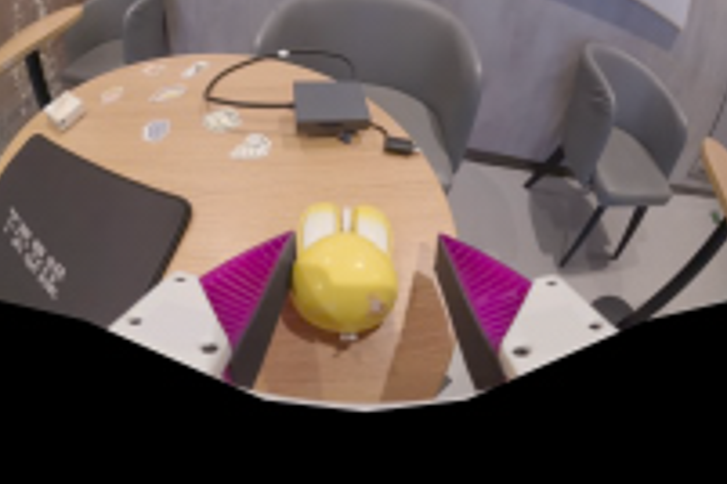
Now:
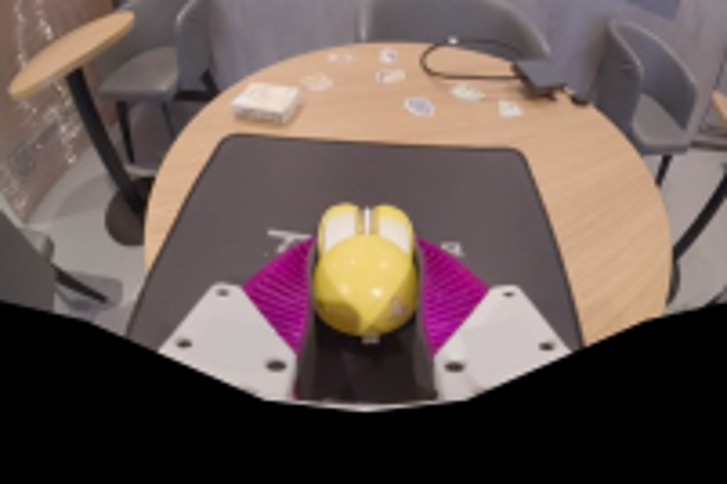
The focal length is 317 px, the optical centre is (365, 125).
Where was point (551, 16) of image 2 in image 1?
[516, 34]
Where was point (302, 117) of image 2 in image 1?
[75, 127]
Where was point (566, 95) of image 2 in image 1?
[383, 137]
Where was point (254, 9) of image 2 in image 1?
[207, 7]
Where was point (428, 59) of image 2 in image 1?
[227, 76]
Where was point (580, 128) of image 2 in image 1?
[355, 189]
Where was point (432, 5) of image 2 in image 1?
[364, 13]
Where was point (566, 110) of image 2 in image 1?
[358, 156]
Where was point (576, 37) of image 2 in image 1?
[546, 61]
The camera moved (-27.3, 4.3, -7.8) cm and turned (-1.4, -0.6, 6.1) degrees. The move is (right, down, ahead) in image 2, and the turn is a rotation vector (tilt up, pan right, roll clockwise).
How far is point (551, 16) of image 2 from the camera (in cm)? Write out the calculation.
In image 1: (516, 34)
Lens distortion: too large to triangulate
Depth: about 122.2 cm
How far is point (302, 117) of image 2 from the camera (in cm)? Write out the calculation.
In image 1: (75, 127)
Lens distortion: too large to triangulate
Depth: about 33.2 cm
